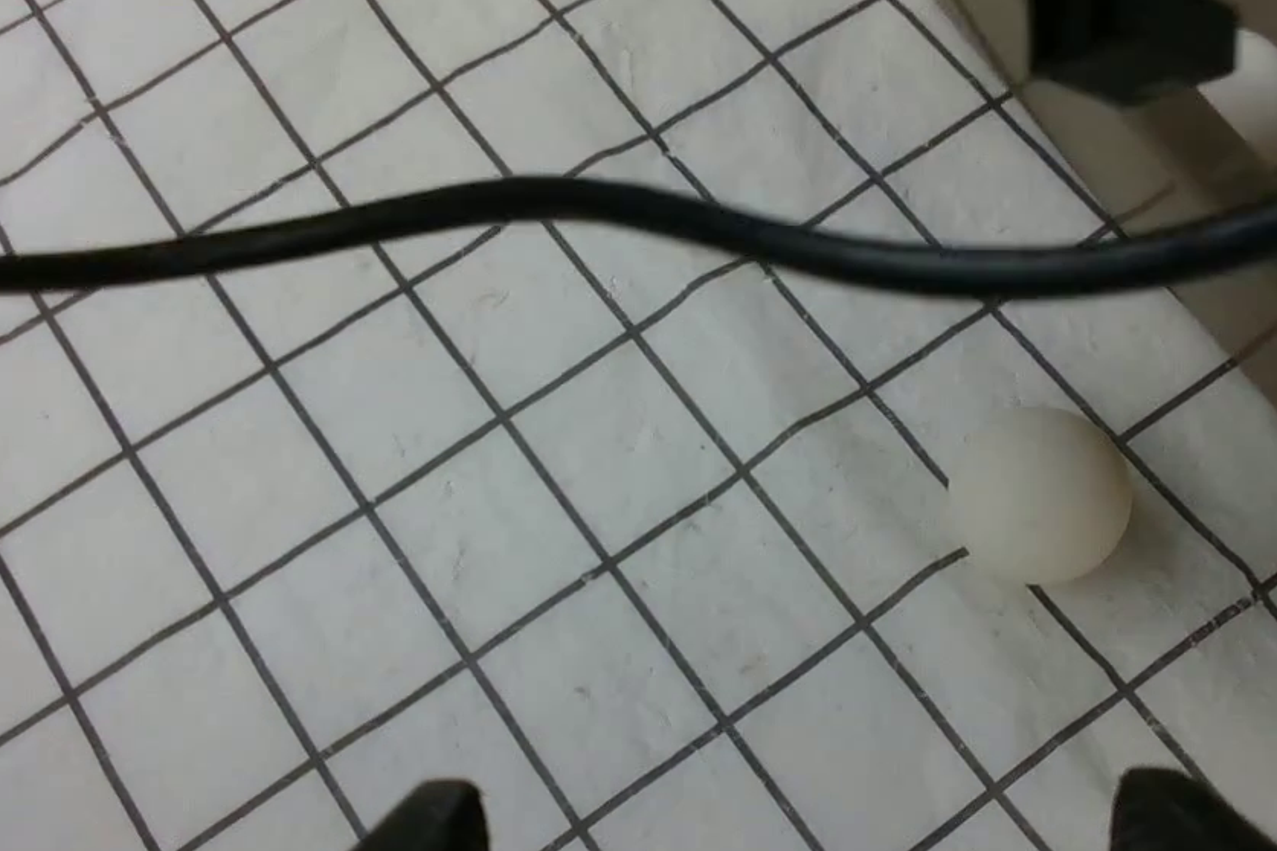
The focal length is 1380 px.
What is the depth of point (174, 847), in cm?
30.9
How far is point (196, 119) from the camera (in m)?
0.381
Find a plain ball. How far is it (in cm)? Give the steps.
Location: (1042, 488)
Endpoints: (1008, 580), (1074, 414)
Apparent span = √((1074 − 1008)² + (580 − 414)²) = 179 px
Actual span ≈ 4.0 cm
Distance = focal length × actual span / apparent span = 1380 × 4.0 / 179 = 30.8 cm
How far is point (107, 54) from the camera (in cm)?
39.1
